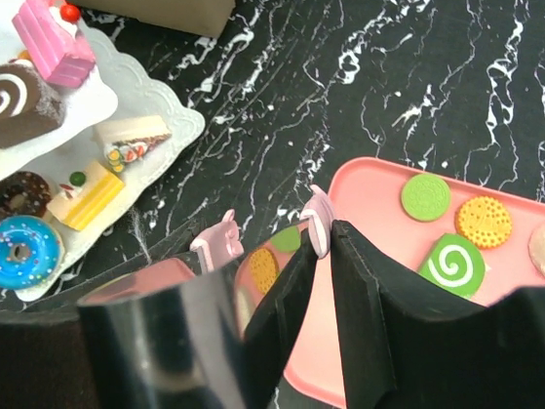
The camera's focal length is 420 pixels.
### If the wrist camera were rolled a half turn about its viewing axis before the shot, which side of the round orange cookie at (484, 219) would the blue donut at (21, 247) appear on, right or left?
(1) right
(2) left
1

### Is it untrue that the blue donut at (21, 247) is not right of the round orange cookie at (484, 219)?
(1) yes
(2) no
2

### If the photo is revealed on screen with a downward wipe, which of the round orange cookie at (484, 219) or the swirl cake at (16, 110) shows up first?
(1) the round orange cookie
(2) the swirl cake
2

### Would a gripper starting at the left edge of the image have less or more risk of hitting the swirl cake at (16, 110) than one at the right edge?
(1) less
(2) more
2

